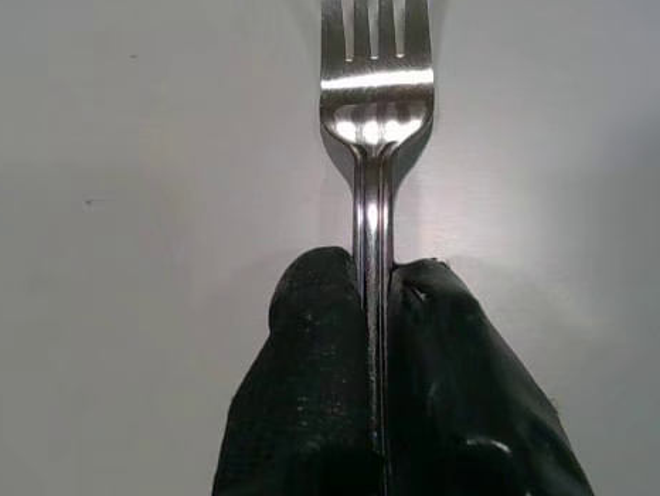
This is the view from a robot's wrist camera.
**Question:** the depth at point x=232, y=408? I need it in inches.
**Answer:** 2.6

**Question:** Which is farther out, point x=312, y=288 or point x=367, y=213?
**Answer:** point x=367, y=213

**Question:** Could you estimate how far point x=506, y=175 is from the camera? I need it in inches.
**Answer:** 4.7

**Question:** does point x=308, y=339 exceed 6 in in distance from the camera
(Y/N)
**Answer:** N.

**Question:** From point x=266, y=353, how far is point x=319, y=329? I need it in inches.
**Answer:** 0.3

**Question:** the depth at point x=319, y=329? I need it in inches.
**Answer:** 2.8

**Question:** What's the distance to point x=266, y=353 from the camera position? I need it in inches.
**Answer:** 2.7

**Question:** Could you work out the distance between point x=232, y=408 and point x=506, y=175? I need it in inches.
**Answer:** 3.1

